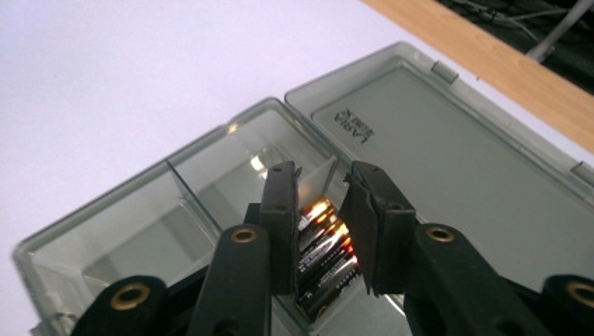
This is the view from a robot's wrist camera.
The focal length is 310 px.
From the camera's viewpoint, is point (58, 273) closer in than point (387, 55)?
Yes.

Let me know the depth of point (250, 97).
Maybe 21.7 centimetres.

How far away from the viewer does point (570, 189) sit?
Estimated at 19.8 centimetres.

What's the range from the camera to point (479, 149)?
I'd estimate 20.8 centimetres.

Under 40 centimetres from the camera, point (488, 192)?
Yes.

